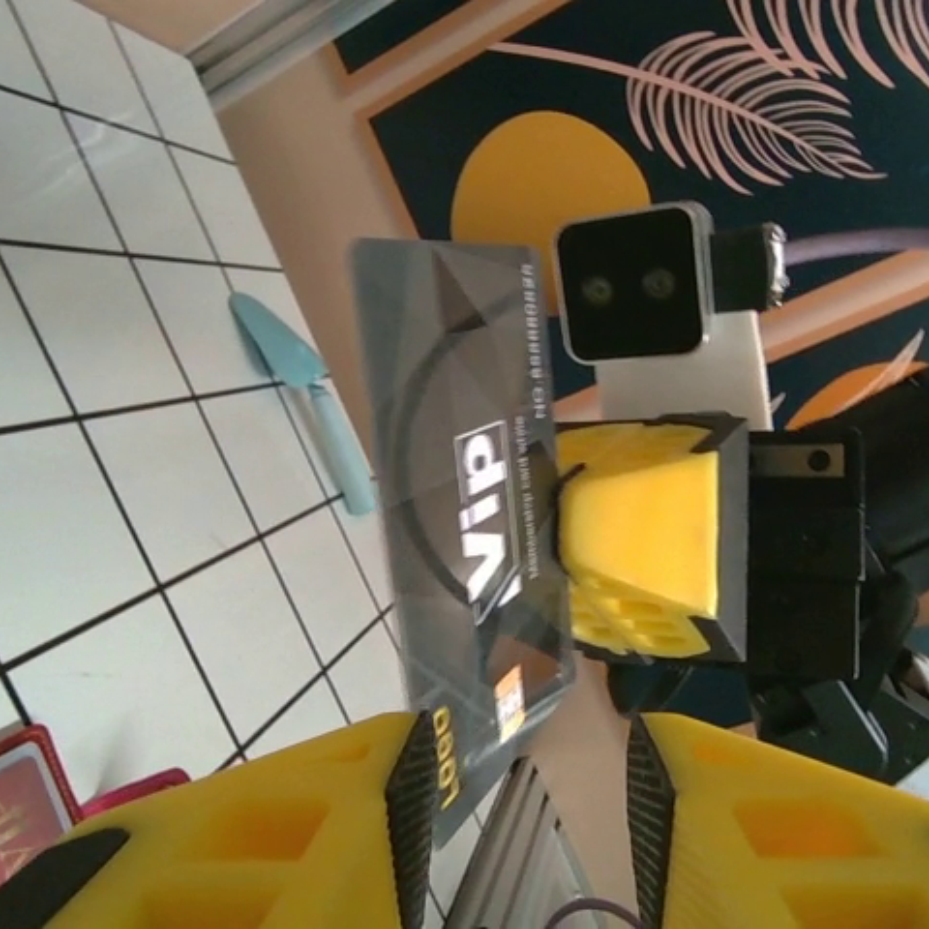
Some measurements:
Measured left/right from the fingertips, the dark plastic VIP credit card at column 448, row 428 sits 0.5 in to the left.
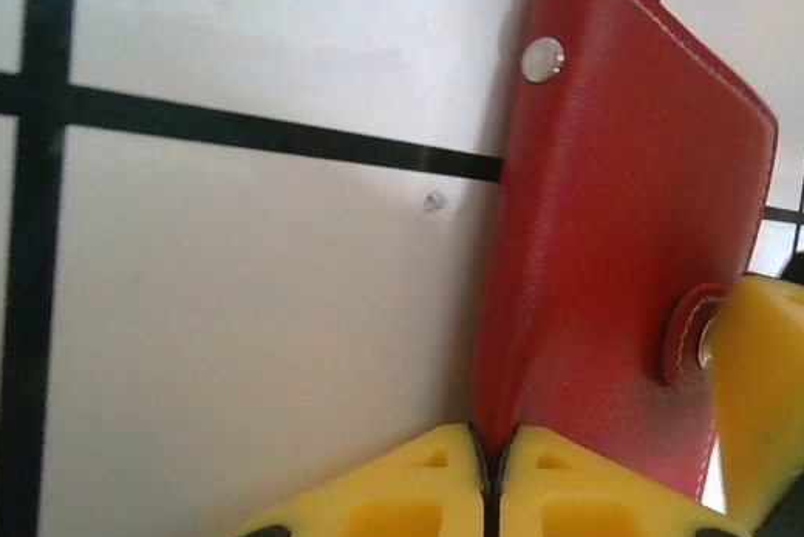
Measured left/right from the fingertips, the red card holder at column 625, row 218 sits 0.9 in to the right.
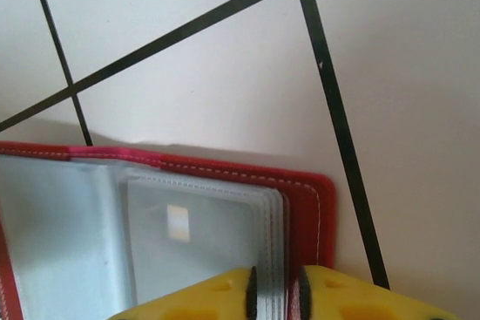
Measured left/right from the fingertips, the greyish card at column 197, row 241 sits 1.0 in to the left.
